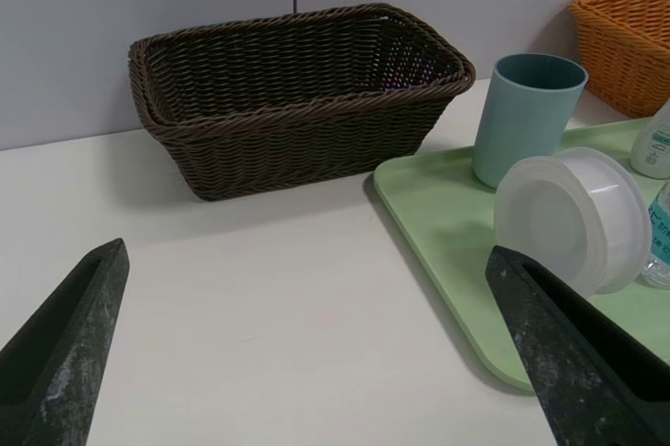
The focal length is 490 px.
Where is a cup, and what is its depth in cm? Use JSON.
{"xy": [537, 109], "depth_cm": 38.3}
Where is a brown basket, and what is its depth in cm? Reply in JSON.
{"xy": [377, 72], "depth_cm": 55.0}
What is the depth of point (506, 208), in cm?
36.7
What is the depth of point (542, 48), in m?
0.609
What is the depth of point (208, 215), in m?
0.455
